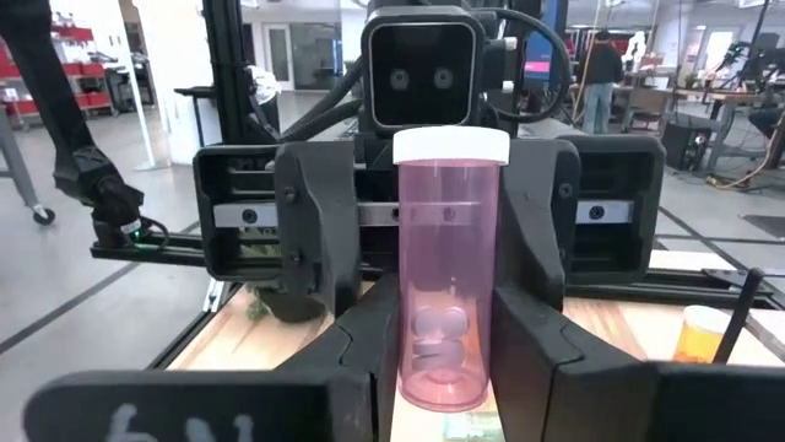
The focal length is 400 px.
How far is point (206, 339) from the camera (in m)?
0.469
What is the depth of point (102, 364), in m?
1.560
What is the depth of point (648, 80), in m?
4.460
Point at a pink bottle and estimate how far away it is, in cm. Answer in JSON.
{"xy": [448, 157], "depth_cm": 8.2}
